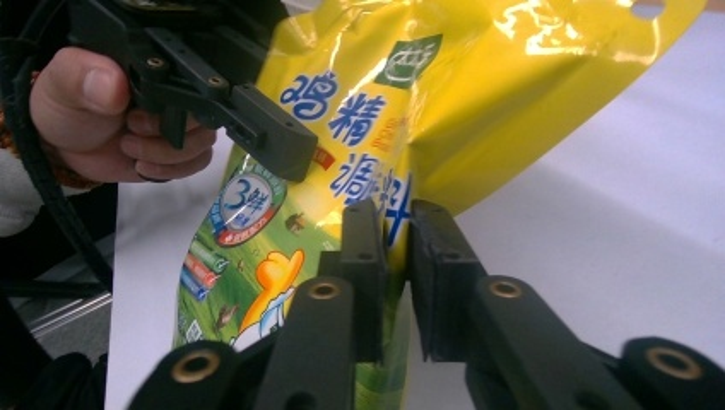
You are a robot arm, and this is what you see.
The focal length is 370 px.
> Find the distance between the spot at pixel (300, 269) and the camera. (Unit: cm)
The spot at pixel (300, 269) sits about 13 cm away.
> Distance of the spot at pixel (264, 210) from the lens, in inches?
6 in or so.
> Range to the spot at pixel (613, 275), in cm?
I'd say 16 cm.
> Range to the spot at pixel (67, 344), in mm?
1126 mm from the camera.
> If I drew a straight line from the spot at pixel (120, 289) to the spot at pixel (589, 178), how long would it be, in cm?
Looks like 28 cm.
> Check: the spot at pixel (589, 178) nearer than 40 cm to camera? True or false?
True
